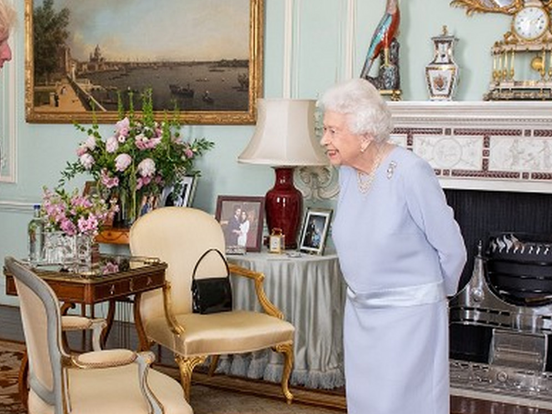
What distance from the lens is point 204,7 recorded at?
21.4 ft

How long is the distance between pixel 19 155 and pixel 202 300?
10.6ft

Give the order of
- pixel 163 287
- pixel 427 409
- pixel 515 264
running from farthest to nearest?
pixel 515 264, pixel 163 287, pixel 427 409

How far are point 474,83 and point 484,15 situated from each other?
0.39m

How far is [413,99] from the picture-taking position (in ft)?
19.1

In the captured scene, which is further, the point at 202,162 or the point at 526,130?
the point at 202,162

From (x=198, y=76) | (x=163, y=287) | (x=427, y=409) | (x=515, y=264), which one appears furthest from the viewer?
(x=198, y=76)

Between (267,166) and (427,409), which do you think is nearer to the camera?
(427,409)

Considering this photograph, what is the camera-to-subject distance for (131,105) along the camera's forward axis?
664cm

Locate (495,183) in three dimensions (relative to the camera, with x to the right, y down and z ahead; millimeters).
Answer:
(1230, -128, 5449)

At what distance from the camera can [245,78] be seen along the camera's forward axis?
640 centimetres

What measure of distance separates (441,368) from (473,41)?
300cm

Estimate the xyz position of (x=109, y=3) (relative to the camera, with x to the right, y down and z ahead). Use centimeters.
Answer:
(-120, -147, 694)

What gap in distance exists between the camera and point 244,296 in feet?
18.0

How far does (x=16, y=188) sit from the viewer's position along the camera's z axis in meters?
7.44

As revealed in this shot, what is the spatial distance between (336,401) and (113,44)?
10.8 feet

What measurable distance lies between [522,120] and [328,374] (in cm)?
176

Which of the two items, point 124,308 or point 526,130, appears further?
point 124,308

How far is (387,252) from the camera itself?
9.98ft

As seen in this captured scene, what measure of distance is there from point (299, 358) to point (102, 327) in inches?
69.1

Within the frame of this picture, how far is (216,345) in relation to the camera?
4.60 metres

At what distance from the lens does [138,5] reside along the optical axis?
6.81m

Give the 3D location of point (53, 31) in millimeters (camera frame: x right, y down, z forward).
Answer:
(-1679, -1317, 7199)
